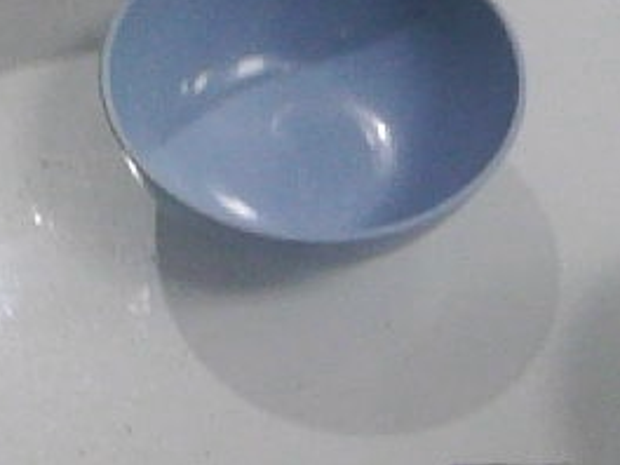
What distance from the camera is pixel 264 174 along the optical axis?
1.357 feet

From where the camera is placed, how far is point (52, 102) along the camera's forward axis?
42.6 cm

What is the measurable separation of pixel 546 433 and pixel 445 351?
0.131ft

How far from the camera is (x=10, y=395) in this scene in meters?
0.363

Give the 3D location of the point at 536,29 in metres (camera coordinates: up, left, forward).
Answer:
(0.077, -0.085, 0.461)

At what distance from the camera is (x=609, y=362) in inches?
15.33

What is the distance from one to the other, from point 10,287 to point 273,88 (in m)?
0.121

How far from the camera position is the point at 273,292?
393 mm

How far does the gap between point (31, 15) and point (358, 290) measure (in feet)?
0.564

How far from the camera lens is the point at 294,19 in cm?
42.4

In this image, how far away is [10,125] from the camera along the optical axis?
41.9cm

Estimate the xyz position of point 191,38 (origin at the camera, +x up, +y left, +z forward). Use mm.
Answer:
(69, 42, 410)

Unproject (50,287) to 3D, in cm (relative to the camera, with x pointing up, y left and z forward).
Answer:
(-1.9, 8.8, 38.5)

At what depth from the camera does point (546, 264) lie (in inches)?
16.04

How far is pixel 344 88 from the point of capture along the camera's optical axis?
427 millimetres

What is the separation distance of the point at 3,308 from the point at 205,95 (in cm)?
10.7
